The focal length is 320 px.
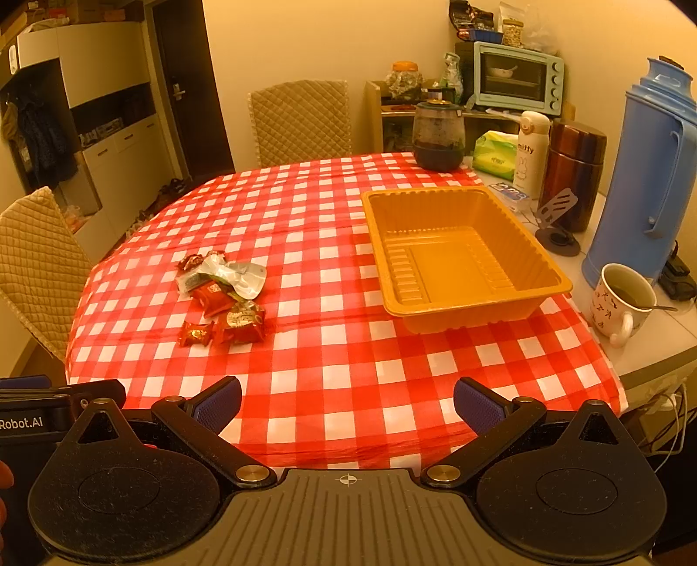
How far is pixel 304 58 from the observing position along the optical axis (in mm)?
1220

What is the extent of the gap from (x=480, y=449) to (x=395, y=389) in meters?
0.253

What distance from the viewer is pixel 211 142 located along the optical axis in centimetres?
285.6

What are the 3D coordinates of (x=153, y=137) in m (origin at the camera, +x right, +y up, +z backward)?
(-1.855, 1.564, -2.441)

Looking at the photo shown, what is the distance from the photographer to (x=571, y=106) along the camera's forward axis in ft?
3.277

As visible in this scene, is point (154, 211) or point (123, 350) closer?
point (123, 350)

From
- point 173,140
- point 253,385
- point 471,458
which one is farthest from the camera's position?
point 173,140

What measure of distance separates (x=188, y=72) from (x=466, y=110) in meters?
2.800

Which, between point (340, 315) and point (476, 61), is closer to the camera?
point (340, 315)

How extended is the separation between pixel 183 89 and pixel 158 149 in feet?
2.204

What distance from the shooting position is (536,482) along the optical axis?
48mm

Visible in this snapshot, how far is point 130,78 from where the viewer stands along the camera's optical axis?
6.268ft

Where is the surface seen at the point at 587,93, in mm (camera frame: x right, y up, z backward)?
(1000, 861, -860)

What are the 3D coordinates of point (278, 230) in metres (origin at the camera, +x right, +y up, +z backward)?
(-0.121, 0.125, -0.560)

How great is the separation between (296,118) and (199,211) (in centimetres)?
81.2

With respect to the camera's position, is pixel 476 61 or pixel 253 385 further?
pixel 476 61

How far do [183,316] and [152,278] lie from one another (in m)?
0.150

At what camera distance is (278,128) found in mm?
1247

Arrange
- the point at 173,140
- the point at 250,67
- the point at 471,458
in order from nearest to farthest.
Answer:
the point at 471,458
the point at 250,67
the point at 173,140

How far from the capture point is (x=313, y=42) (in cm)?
116.5

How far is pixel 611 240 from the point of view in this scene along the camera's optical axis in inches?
13.33

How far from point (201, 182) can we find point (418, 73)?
257.4cm

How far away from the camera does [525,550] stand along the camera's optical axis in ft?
0.111
